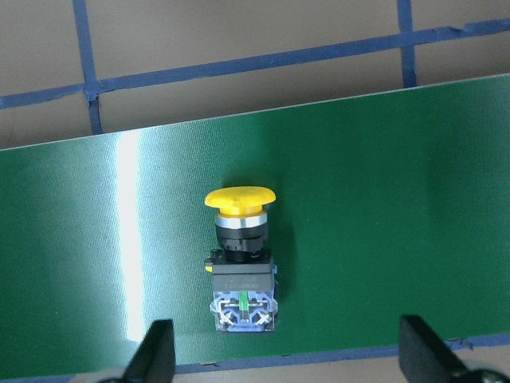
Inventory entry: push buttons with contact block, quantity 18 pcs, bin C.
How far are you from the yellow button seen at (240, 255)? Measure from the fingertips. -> Roughly 5.4 centimeters.
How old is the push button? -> Can't tell from the photo.
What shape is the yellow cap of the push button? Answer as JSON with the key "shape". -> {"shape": "mushroom"}
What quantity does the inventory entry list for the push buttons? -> 18 pcs
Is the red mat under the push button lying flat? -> The mat under the push button is green, not red.
